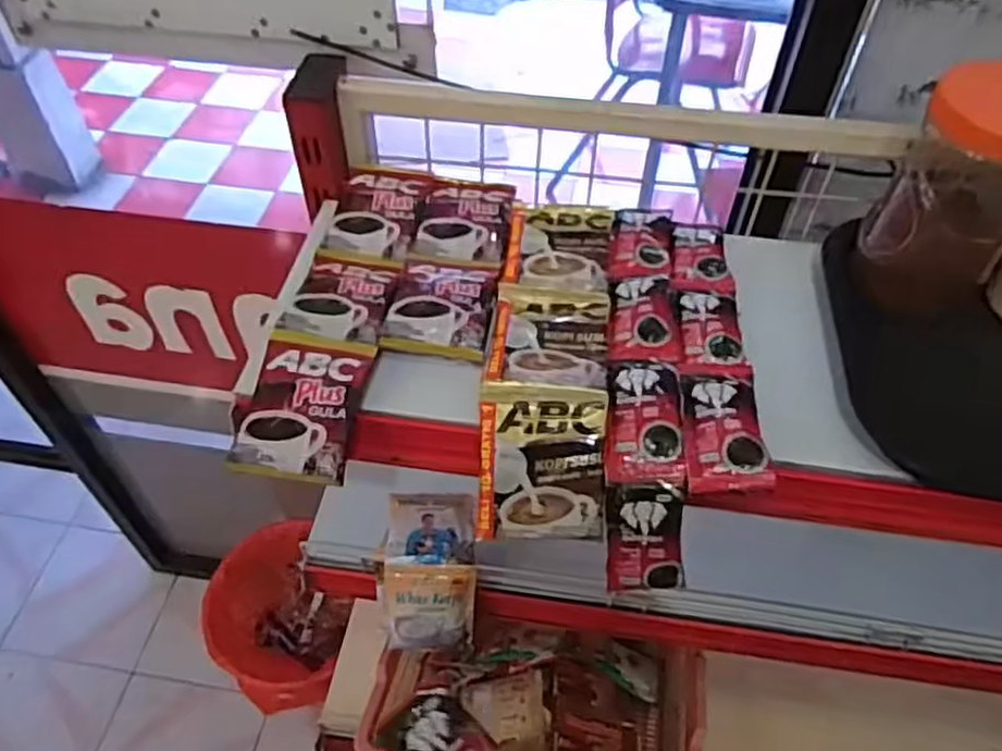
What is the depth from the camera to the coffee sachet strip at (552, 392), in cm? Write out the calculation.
Edges: (548, 205), (542, 538)
Real span across the view ≈ 24.9 cm
Span in pixels = √((548 - 542)² + (538 - 205)²) = 333 px
Focal length ≈ 750 px
Distance = focal length · real span / span in pixels = 750 · 24.9 / 333 = 56.1 cm
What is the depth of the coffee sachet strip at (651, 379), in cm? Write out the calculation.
Edges: (637, 212), (649, 590)
Real span across the view ≈ 29.1 cm
Span in pixels = √((649 - 637)² + (590 - 212)²) = 378 px
Distance = focal length · real span / span in pixels = 750 · 29.1 / 378 = 57.7 cm
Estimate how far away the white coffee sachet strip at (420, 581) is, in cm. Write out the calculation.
Edges: (425, 494), (425, 649)
Real span across the view ≈ 15.1 cm
Span in pixels = 649 - 494 = 155 px
Distance = focal length · real span / span in pixels = 750 · 15.1 / 155 = 73.1 cm
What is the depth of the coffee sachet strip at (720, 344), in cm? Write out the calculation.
Edges: (709, 229), (730, 493)
Real span across the view ≈ 19.4 cm
Span in pixels = √((730 - 709)² + (493 - 229)²) = 265 px
Distance = focal length · real span / span in pixels = 750 · 19.4 / 265 = 54.9 cm
